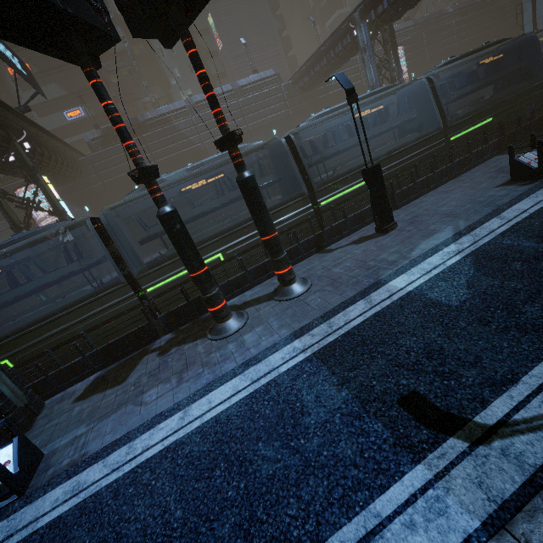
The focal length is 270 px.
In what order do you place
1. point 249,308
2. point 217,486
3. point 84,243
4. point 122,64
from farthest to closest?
1. point 122,64
2. point 84,243
3. point 249,308
4. point 217,486

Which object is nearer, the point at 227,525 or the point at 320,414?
the point at 227,525

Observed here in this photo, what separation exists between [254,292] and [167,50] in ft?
152

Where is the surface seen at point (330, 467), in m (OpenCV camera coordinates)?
(0.81, 2.71, 3.74)

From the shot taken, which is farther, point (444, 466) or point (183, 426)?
point (183, 426)

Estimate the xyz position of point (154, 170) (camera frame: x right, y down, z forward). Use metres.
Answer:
(-3.02, -2.60, 7.03)

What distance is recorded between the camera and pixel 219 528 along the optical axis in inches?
142

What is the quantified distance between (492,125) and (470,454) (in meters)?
18.6

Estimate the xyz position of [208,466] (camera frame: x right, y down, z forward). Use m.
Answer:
(-1.04, 3.22, 4.49)

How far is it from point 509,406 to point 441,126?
14.9 metres

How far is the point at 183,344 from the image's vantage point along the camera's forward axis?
342 inches

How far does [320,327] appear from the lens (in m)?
6.65

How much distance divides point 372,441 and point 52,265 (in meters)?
22.1

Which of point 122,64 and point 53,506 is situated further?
point 122,64

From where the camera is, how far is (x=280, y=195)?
18688 millimetres

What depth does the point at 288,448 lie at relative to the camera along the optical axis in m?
4.22

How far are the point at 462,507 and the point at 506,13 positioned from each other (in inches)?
2727

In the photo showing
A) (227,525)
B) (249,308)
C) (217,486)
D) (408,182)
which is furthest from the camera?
(408,182)

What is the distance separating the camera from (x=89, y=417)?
7105mm

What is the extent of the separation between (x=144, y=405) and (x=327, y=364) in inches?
181

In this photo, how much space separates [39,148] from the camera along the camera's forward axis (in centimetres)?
1922

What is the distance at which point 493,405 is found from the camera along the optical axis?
143 inches

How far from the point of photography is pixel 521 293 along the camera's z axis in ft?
16.9
